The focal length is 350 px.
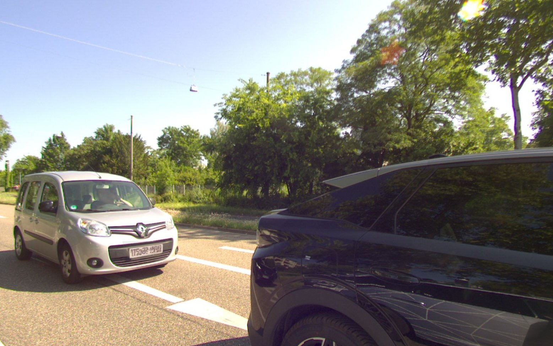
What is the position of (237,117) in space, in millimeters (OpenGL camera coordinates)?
(-2599, 3623, -23746)

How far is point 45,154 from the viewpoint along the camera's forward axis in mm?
68766

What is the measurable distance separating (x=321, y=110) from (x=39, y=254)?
18506 mm

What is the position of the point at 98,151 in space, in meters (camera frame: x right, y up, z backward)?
(-26.65, 3.12, -51.65)

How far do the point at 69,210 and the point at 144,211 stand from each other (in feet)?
3.92

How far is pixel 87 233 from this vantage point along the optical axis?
16.5 feet

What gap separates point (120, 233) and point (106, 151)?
2031 inches

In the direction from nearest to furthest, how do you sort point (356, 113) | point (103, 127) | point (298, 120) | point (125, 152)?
point (356, 113) < point (298, 120) < point (125, 152) < point (103, 127)

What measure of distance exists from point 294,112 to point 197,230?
11.2 metres

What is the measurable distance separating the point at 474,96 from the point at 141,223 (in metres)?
22.1

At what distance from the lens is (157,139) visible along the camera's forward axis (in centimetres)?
6224

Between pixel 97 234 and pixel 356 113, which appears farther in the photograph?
pixel 356 113

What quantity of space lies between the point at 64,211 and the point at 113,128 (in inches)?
2233

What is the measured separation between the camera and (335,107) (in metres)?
20.0

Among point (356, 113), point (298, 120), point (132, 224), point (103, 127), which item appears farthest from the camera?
point (103, 127)

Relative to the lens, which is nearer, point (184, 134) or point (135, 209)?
point (135, 209)

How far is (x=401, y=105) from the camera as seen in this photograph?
21.2m

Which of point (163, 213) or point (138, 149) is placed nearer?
point (163, 213)

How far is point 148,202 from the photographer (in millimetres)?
6763

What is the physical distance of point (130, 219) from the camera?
541 centimetres

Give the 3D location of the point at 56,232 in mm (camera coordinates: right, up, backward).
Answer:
(-3475, -901, -5390)

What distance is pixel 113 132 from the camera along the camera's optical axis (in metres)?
57.0

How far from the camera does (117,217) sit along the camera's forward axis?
5376mm
